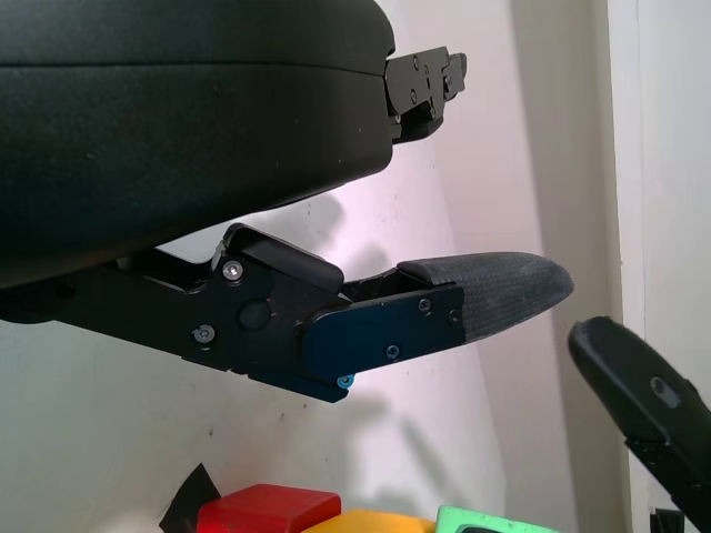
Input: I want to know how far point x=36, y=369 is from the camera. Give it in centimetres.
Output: Point x=36, y=369 sits about 14.3 centimetres away.
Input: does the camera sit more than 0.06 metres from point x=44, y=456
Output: yes
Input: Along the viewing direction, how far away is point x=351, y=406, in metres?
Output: About 0.320 metres from the camera.
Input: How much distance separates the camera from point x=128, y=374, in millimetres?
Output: The camera is 171 millimetres from point x=128, y=374.
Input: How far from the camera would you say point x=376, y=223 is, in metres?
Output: Close to 0.390 metres.
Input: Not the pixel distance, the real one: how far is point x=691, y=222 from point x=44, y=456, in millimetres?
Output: It comes to 581 millimetres.
